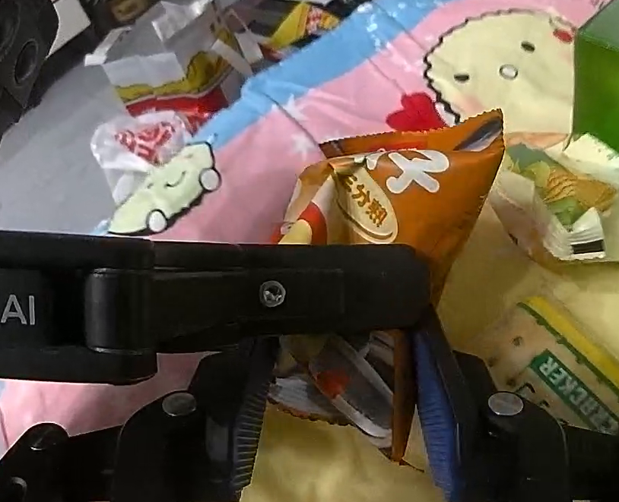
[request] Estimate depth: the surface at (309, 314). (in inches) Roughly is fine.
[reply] 3
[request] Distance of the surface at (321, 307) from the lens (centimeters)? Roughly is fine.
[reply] 9
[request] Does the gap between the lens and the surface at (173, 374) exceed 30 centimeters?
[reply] No
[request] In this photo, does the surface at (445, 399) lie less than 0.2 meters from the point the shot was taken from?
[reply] Yes
